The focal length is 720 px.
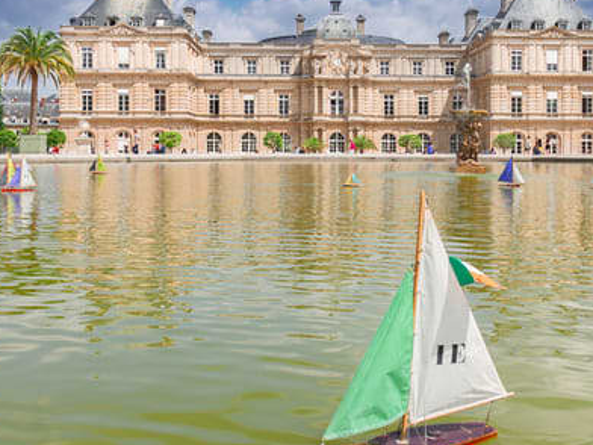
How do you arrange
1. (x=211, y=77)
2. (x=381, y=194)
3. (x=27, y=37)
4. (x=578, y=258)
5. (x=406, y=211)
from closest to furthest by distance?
(x=578, y=258)
(x=406, y=211)
(x=381, y=194)
(x=27, y=37)
(x=211, y=77)

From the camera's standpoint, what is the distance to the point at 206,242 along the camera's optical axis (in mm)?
12310

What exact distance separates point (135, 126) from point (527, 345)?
67433 millimetres

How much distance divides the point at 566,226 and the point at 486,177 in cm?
1770

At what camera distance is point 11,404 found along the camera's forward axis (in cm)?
519

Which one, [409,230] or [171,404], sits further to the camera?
[409,230]

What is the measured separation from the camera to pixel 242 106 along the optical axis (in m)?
76.3

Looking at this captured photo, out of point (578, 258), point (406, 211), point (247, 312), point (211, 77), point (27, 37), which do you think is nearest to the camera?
point (247, 312)

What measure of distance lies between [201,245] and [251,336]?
5.43m

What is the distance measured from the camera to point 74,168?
136 ft

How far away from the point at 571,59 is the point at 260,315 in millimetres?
69115

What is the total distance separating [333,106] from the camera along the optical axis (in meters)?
73.7

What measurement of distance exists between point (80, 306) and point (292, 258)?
371 cm

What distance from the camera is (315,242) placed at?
12320mm

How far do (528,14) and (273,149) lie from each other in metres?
28.7

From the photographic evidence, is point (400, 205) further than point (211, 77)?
No

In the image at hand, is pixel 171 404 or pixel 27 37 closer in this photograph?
pixel 171 404

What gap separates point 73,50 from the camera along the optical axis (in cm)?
6971

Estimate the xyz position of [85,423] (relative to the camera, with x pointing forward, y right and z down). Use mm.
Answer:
(4880, -1398, 1329)

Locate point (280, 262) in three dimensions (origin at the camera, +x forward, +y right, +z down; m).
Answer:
(10.45, -0.22, 0.58)

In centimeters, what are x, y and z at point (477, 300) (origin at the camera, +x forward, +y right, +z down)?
(801, 204, 87)

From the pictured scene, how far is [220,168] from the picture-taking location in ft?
134

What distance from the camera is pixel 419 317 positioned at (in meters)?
4.34
